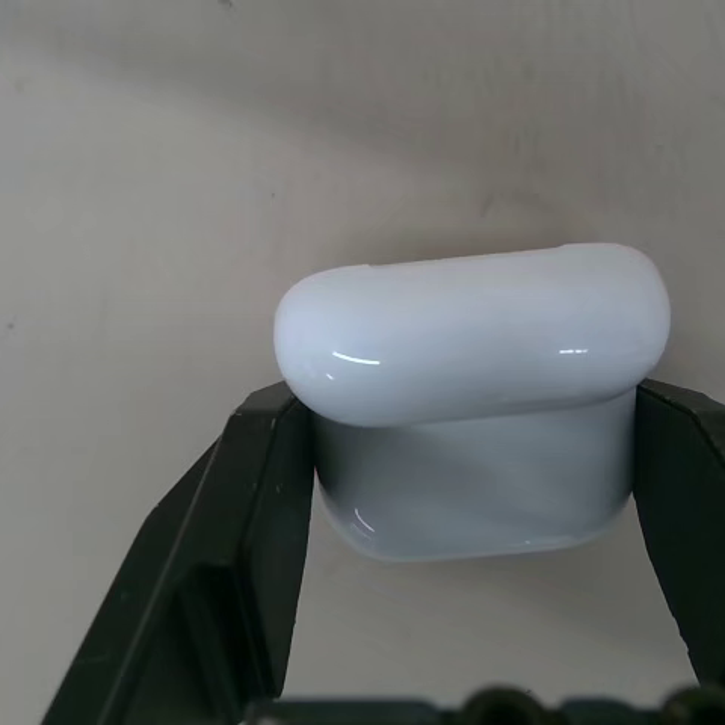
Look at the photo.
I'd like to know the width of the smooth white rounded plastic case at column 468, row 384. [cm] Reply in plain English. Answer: Just about 4.5 cm.
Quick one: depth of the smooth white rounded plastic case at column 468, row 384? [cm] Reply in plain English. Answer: Maybe 7.6 cm.
